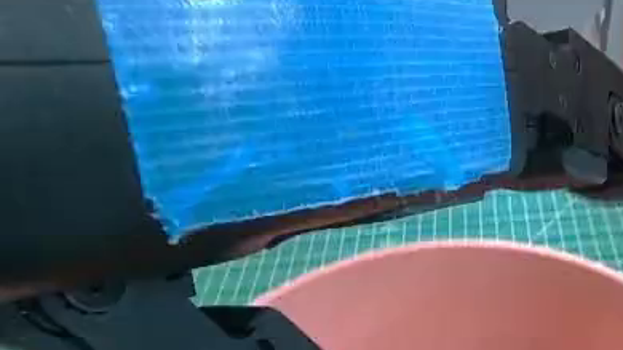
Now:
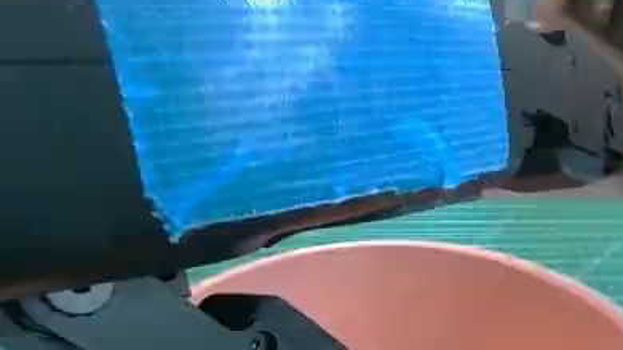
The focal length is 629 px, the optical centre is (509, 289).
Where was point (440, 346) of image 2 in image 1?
[497, 346]
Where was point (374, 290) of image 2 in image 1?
[422, 294]
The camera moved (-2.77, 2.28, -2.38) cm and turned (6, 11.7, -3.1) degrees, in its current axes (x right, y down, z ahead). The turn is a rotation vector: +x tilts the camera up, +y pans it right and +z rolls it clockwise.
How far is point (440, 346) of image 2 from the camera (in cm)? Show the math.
Same point in image 1: (497, 346)
Lens distortion: small
Corrected for the turn = (497, 346) rotated by (-6, -11.7, 3.1) degrees = (360, 412)
Parallax in x = 360 − 440 = -80 px
Pixels from centre = 360 − 509 = -149 px
Depth = (focal length × move right − pixels from centre × move ahead) / parallax = (629 × (-2.77) − (-149) × (-2.38)) / (-80) = (-1742.33 − 354.62) / (-80) = -2096.95 / (-80) = 26.2 cm
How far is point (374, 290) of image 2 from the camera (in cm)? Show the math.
Same point in image 1: (422, 294)
Lens distortion: small
Corrected for the turn = (422, 294) rotated by (-6, -11.7, 3.1) degrees = (282, 354)
Parallax in x = 282 − 374 = -92 px
Pixels from centre = 282 − 509 = -227 px
Depth = (focal length × move right − pixels from centre × move ahead) / parallax = (629 × (-2.77) − (-227) × (-2.38)) / (-92) = (-1742.33 − 540.26) / (-92) = -2282.59 / (-92) = 24.8 cm
